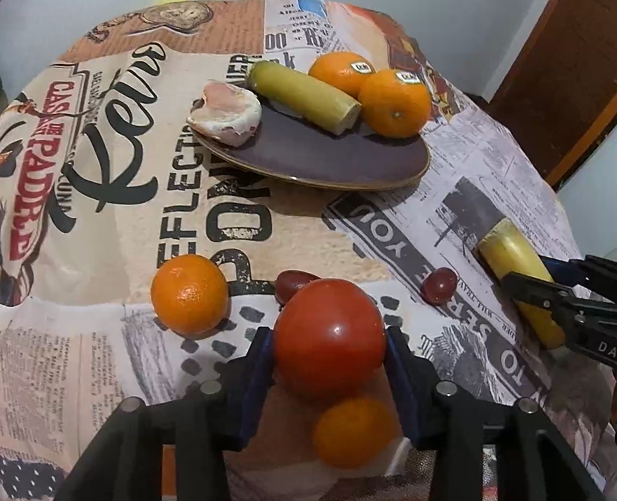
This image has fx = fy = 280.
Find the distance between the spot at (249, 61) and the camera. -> 11.5 inches
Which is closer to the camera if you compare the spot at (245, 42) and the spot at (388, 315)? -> The spot at (388, 315)
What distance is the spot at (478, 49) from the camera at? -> 49.1 inches
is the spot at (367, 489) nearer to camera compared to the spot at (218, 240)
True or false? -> True
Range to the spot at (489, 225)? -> 8.0 inches
